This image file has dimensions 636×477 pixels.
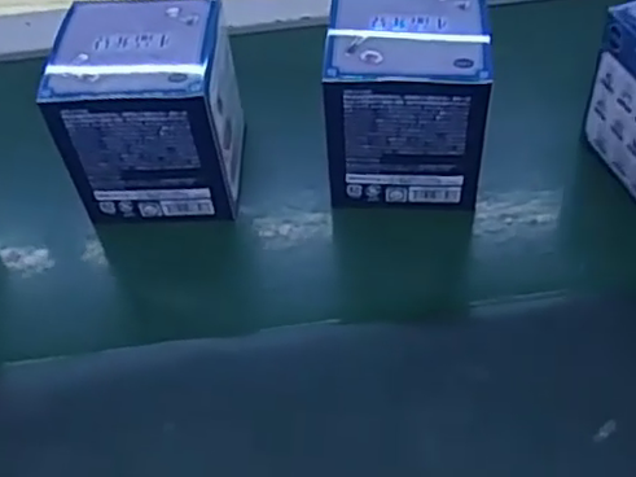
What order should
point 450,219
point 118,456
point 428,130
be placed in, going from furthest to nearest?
point 450,219, point 428,130, point 118,456

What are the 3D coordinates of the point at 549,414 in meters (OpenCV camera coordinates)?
(0.106, 0.080, 0.360)

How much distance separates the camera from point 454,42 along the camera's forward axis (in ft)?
1.269

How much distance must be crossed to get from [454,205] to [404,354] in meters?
0.096

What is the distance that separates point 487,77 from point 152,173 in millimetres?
178

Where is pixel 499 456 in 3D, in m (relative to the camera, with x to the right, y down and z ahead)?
(0.080, 0.096, 0.349)

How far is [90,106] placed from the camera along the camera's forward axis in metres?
0.390

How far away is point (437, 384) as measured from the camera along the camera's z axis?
374mm

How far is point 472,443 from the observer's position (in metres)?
0.355

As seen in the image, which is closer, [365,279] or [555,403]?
[555,403]

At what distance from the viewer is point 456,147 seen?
0.406m

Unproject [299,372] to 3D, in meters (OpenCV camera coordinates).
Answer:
(-0.008, 0.064, 0.382)

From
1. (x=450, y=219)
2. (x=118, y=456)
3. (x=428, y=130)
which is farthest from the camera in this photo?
(x=450, y=219)

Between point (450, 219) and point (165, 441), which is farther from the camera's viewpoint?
point (450, 219)

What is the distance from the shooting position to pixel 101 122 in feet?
1.301

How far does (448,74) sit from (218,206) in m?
0.147

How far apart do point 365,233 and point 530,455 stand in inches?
6.26

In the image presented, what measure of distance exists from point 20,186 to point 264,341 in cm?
36.9

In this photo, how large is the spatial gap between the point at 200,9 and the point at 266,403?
8.09 inches

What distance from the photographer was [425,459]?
1.170 feet

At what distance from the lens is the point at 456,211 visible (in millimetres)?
440

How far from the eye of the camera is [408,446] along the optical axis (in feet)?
1.182

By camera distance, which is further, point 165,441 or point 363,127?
point 363,127
